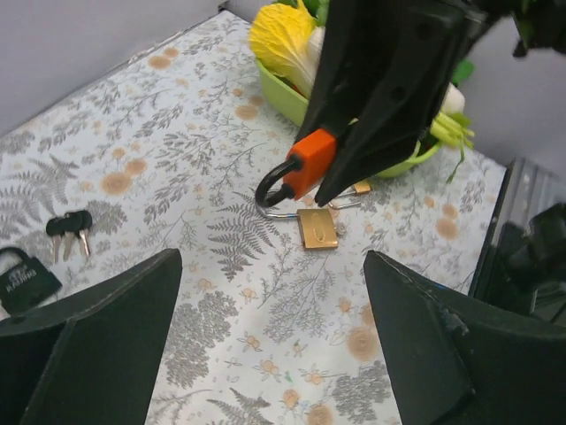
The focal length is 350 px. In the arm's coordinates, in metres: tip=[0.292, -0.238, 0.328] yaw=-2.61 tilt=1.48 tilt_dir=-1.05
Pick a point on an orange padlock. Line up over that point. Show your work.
Orange padlock: at (309, 163)
Where the gripper would land: (229, 379)
Gap right in the picture ≈ 0.022 m
Gap up in the picture ≈ 0.069 m
Picture right, in the arm's axes = (cos(yaw), sin(yaw)) = (cos(-2.61), sin(-2.61)) = (-0.862, -0.507)
Picture up, in the arm's axes = (-sin(yaw), cos(yaw)) = (0.507, -0.862)
Move = gap right × picture right + gap up × picture up = 0.022 × (-0.862, -0.507) + 0.069 × (0.507, -0.862) = (0.016, -0.071) m
Goal = tip + move = (0.292, -0.238) + (0.016, -0.071) = (0.308, -0.309) m
Distance to move = √(0.016² + (-0.071)²) = 0.073 m
Already lined up (within 0.02 m)? 0.073 ≥ 0.02, so no
